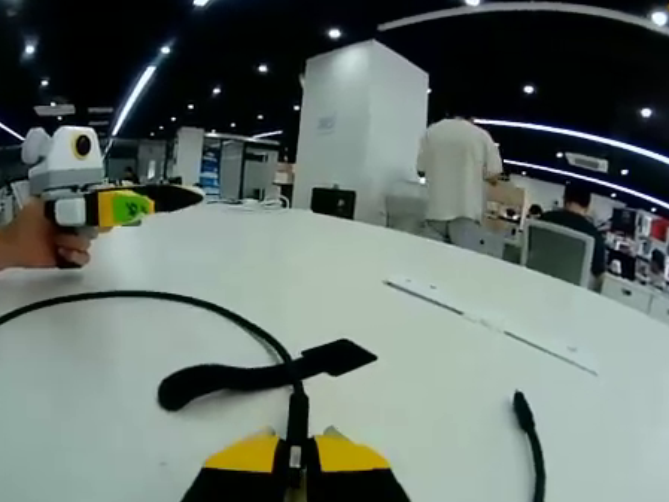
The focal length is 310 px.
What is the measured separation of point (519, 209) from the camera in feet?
8.215

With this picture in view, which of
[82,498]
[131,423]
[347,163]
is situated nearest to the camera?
[82,498]

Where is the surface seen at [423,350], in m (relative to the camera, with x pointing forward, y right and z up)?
(0.229, 0.071, -0.076)

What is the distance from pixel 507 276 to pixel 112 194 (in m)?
0.687

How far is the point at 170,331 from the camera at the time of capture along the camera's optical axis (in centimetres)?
19.7

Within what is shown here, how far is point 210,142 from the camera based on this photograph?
579.6 cm

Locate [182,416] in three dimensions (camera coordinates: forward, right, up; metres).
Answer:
(0.120, -0.070, -0.077)

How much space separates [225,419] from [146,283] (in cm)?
21.2

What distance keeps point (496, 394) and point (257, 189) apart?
19.529 ft

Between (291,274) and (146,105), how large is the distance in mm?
6015

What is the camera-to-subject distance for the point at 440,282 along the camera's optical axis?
44.9 centimetres

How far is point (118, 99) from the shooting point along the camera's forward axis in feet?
13.101

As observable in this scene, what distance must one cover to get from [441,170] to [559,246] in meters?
0.757

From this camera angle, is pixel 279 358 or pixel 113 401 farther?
pixel 279 358

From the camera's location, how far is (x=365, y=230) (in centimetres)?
97.7

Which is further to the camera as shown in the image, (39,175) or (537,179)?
(537,179)

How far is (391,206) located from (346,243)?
2.014 meters

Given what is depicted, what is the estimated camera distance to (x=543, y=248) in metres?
1.388

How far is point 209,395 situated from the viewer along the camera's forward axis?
5.54 inches

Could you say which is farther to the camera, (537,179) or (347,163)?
(537,179)

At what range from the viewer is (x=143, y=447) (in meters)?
0.094

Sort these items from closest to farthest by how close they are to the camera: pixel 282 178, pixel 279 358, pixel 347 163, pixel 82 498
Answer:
pixel 82 498, pixel 279 358, pixel 347 163, pixel 282 178

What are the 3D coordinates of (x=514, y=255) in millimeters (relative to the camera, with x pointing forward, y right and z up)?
(1986, 1292, 0)
